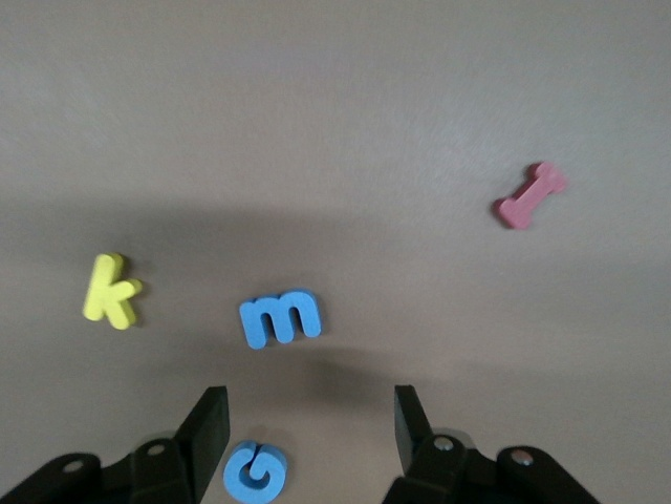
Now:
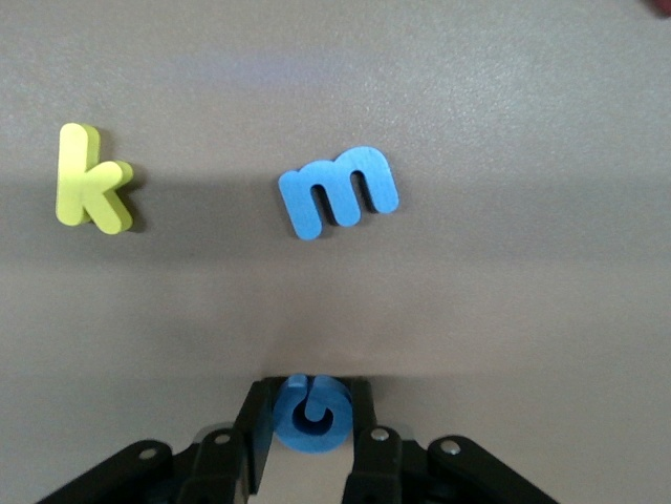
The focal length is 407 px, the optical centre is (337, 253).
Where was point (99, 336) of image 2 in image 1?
[98, 397]
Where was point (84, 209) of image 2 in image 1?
[103, 311]
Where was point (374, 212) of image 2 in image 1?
[304, 335]
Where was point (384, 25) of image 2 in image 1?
[322, 213]
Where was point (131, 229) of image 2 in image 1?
[134, 324]
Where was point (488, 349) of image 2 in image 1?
[380, 438]
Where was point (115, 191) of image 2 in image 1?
[127, 299]
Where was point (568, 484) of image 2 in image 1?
out of view
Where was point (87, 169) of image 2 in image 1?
[110, 284]
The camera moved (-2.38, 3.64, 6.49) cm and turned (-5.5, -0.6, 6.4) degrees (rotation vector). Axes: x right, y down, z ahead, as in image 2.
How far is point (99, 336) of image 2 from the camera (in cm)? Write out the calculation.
Same point in image 1: (98, 397)
Lens distortion: small
With the camera's turn undone = (98, 397) rotated by (5.5, 0.6, -6.4) degrees = (126, 378)
Disparity in y = 378 - 336 = 42 px
Pixels from centre = 378 - 253 = 125 px
Depth = (focal length · move down - pixels from centre · move ahead) / disparity = (407 · 3.64 - 125 · 6.49) / 42 = (1481.48 - 811.25) / 42 = 670.23 / 42 = 16.0 cm
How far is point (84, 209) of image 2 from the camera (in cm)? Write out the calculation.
Same point in image 1: (103, 311)
Lens distortion: small
With the camera's turn undone = (103, 311) rotated by (5.5, 0.6, -6.4) degrees = (117, 296)
Disparity in y = 296 - 209 = 87 px
Pixels from centre = 296 - 253 = 43 px
Depth = (focal length · move down - pixels from centre · move ahead) / disparity = (407 · 3.64 - 43 · 6.49) / 87 = (1481.48 - 279.07) / 87 = 1202.41 / 87 = 13.8 cm
